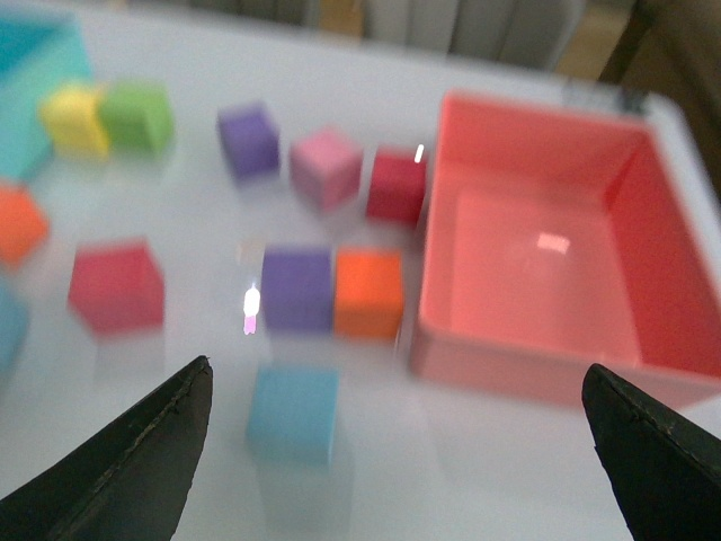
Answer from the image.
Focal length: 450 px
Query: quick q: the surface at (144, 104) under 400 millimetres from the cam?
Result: nope
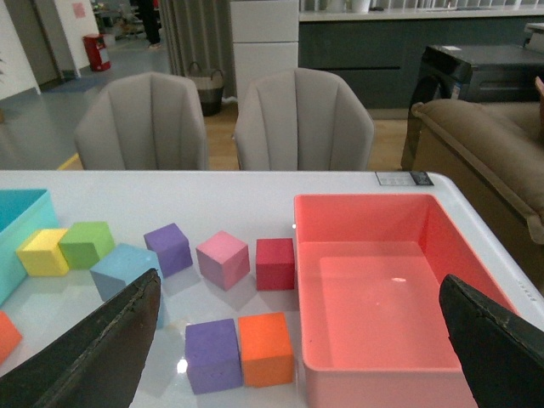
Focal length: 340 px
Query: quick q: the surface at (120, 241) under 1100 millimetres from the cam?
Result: yep
